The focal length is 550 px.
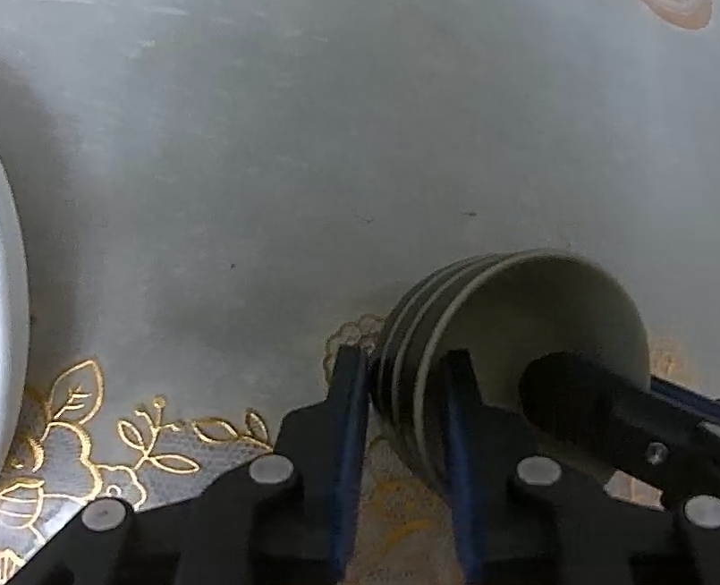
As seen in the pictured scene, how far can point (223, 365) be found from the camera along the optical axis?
147 mm

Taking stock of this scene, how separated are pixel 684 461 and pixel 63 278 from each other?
15.7 centimetres

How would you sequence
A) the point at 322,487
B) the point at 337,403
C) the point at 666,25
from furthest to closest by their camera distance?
1. the point at 666,25
2. the point at 337,403
3. the point at 322,487

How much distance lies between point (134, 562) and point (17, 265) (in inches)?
3.22

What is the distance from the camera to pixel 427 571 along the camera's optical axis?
0.155 metres

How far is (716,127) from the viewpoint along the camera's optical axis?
199 millimetres

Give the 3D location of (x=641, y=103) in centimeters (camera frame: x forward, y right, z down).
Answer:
(18.9, 11.3, -7.4)

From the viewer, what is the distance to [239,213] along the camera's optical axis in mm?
151

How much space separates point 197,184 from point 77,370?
0.207ft

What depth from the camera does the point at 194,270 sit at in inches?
5.79

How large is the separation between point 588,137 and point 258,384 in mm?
140

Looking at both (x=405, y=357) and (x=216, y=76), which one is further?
(x=216, y=76)

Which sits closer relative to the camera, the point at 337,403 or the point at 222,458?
the point at 337,403

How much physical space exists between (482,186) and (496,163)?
0.033 feet

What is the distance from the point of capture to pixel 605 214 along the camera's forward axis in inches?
7.05

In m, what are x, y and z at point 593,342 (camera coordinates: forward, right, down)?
(0.136, 0.061, 0.014)

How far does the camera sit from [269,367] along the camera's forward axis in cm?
15.0

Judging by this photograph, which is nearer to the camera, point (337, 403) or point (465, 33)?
point (337, 403)

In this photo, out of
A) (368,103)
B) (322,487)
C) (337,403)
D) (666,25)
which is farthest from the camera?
(666,25)

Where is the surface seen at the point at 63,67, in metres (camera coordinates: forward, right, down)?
(0.141, -0.093, -0.066)

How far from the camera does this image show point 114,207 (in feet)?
0.469

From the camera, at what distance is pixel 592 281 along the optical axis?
5.01 inches
